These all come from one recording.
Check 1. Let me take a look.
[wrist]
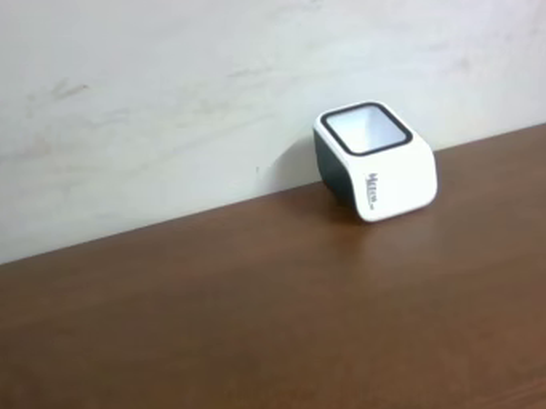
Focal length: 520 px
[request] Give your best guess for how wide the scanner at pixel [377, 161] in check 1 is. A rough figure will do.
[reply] 115mm
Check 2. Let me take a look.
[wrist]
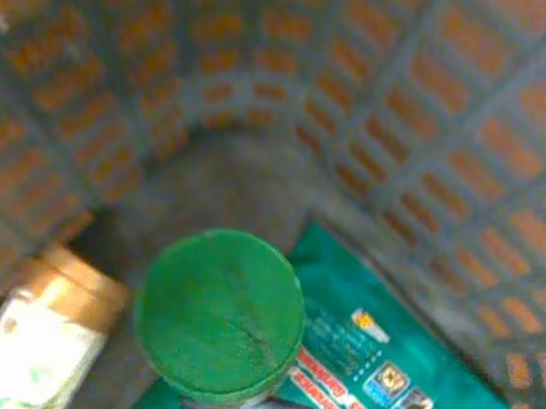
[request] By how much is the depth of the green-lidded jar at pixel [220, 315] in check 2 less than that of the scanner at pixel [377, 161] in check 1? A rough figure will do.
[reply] 303mm
